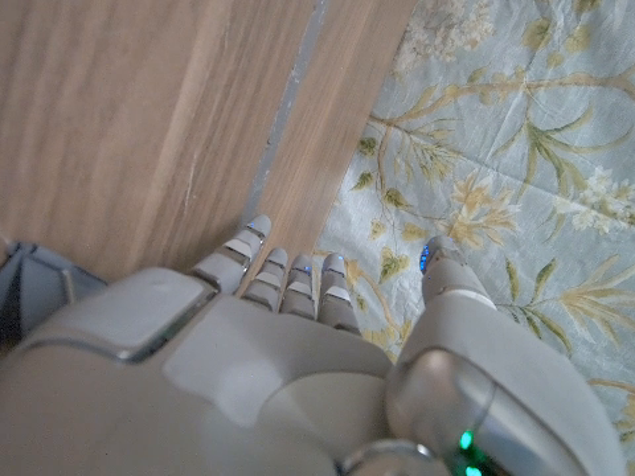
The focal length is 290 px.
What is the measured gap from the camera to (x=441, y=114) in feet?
1.336

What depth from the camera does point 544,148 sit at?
371mm

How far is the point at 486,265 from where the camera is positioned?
16.26 inches

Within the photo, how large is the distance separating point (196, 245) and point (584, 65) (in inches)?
18.36

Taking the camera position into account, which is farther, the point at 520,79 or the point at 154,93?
the point at 520,79

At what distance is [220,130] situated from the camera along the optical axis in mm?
154

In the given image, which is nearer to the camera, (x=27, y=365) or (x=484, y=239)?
(x=27, y=365)

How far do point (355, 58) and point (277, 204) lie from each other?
0.154 metres

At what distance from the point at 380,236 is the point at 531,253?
8.00 inches

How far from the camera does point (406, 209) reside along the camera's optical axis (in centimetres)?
44.2

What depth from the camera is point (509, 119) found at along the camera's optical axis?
0.380 meters

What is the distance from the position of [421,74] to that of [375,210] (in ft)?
0.606

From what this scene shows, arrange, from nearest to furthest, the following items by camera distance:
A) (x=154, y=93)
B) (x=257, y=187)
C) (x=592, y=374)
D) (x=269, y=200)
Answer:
1. (x=154, y=93)
2. (x=257, y=187)
3. (x=269, y=200)
4. (x=592, y=374)

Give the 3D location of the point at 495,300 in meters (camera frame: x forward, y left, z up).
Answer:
(0.417, -0.257, -0.084)

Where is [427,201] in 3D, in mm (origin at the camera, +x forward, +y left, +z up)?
(427, -161, 48)

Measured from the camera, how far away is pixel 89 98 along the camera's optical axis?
0.307ft

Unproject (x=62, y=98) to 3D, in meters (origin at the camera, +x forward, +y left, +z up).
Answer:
(0.087, 0.073, 0.037)

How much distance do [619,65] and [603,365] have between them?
352 mm

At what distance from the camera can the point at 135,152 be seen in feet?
0.378

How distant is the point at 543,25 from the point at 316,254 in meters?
0.399

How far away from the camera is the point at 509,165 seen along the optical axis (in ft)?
1.265

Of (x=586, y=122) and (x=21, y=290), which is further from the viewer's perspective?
(x=586, y=122)

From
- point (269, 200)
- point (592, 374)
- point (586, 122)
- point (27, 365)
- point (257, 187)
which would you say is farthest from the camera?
point (592, 374)
